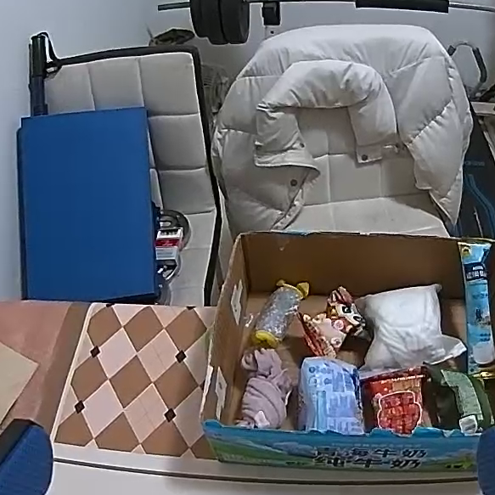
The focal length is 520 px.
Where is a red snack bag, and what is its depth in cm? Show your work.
Position in the image: (392, 392)
Edges: (367, 406), (422, 401)
Size in pixels = √((422 - 367)² + (406 - 401)²) = 55 px
Real size ≈ 6.1 cm
Depth = focal length · real size / size in pixels = 520 · 6.1 / 55 = 57.7 cm
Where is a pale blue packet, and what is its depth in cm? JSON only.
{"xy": [481, 358], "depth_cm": 56.4}
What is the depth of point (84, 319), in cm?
70.0
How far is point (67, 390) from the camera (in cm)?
62.5
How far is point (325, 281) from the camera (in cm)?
66.6
